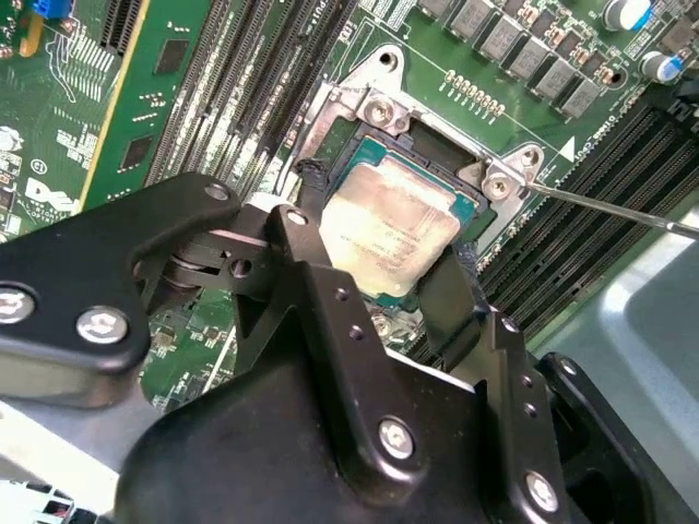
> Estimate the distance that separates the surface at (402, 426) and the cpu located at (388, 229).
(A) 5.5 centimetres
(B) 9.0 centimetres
B
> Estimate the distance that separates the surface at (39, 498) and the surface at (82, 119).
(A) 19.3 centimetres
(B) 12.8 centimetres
A
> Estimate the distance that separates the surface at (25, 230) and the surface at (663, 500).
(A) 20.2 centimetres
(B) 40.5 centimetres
A
